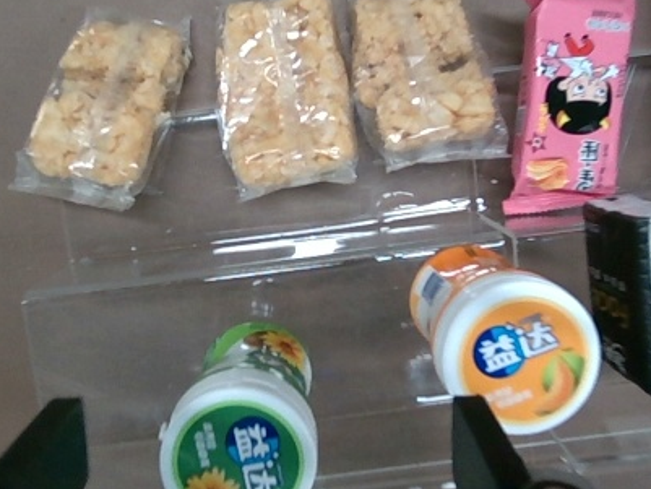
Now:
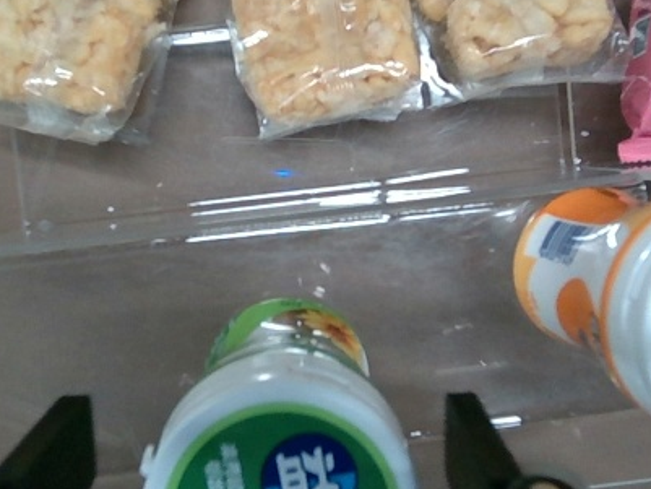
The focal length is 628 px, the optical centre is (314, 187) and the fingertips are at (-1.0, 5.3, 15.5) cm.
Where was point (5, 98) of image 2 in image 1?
[56, 175]
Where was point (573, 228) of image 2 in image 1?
[440, 279]
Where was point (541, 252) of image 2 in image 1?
[422, 293]
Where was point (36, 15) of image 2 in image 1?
[76, 114]
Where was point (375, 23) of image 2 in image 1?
[322, 117]
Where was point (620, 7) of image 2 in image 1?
[510, 94]
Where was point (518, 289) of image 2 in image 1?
[413, 316]
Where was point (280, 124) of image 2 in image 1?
[254, 190]
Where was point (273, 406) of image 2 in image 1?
[231, 402]
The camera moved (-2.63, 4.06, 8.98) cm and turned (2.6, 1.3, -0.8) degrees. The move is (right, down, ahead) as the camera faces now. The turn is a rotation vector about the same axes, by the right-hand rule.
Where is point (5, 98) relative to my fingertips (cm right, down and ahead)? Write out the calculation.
Match in image 1: (56, 175)
Lens distortion: small
Corrected for the turn = (56, 175) rotated by (-2.6, -1.3, 0.8) degrees = (39, 200)
Shift in y = 200 − 98 = 102 px
Pixels from centre = 200 − 187 = 13 px
Depth = (focal length × move down − pixels from centre × move ahead) ÷ shift = (628 × 4.06 − 13 × 8.98) ÷ 102 = (2549.68 − 116.74) ÷ 102 = 2432.94 ÷ 102 = 23.9 cm
Right of the camera = (x − centre x) × depth ÷ focal length = (5 − 314) × 23.9 ÷ 628 = -11.8 cm
Down from the camera = (y − centre y) × depth ÷ focal length = (98 − 187) × 23.9 ÷ 628 = -3.4 cm
From the fingertips = (right, down, depth) − fingertips = (-11.8, -3.4, 23.9) − (-1.0, 5.3, 15.5) = (-10.8, -8.7, 8.4) cm
Between the fingers? no
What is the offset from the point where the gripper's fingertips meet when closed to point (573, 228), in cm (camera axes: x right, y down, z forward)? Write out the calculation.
Match in image 1: (440, 279)
Lens distortion: small
Corrected for the turn = (440, 279) rotated by (-2.6, -1.3, 0.8) degrees = (425, 310)
Shift in x = 425 − 573 = -148 px
Pixels from centre = 425 − 314 = 111 px
Depth = (focal length × move right − pixels from centre × move ahead) ÷ shift = (628 × (-2.63) − 111 × 8.98) ÷ (-148) = (-1651.64 − 996.78) ÷ (-148) = -2648.42 ÷ (-148) = 17.9 cm
Right of the camera = (x − centre x) × depth ÷ focal length = (573 − 314) × 17.9 ÷ 628 = 7.4 cm
Down from the camera = (y − centre y) × depth ÷ focal length = (228 − 187) × 17.9 ÷ 628 = 1.2 cm
From the fingertips = (right, down, depth) − fingertips = (7.4, 1.2, 17.9) − (-1.0, 5.3, 15.5) = (8.4, -4.1, 2.4) cm
Between the fingers? no
